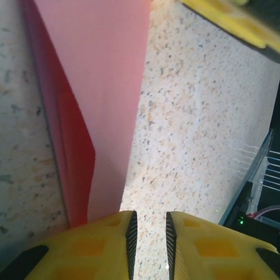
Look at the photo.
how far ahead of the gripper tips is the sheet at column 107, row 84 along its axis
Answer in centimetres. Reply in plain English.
Only counting the approach direction, the sheet at column 107, row 84 is forward of the fingertip plane by 1.0 cm.
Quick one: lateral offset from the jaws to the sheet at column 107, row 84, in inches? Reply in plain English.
To line the gripper up with the sheet at column 107, row 84, it needs to move 0.6 in left.
